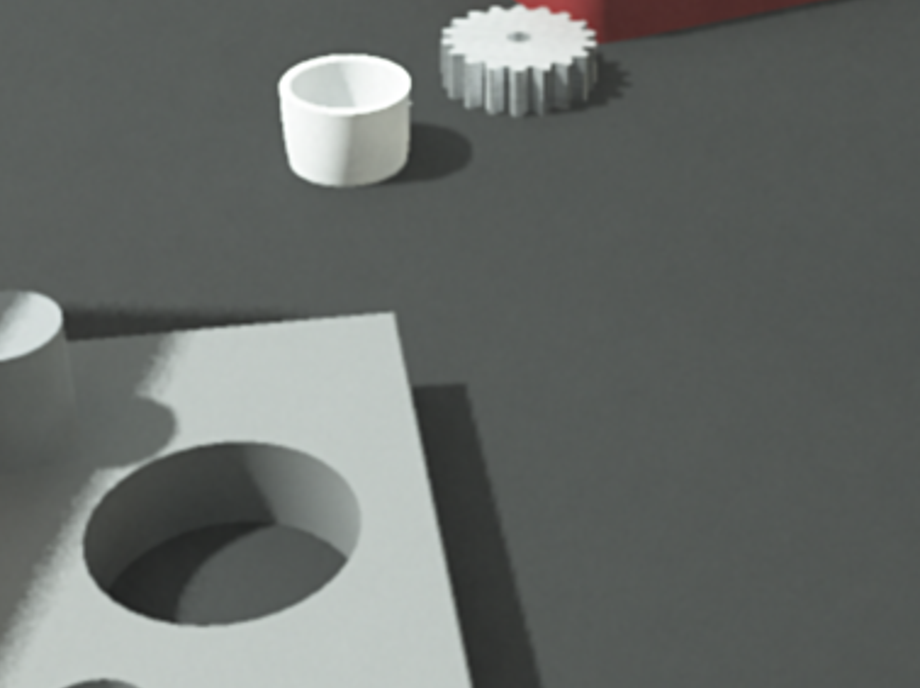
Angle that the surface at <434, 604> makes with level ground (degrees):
0
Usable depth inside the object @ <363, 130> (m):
0.016
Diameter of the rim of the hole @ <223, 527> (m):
0.044
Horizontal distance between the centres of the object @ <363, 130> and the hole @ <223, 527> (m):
0.157
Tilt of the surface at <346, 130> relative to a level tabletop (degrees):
89
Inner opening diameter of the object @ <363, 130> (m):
0.027
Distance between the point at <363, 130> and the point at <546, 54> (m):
0.064
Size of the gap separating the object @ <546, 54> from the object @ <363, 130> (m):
0.025
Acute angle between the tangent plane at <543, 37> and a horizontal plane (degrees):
1
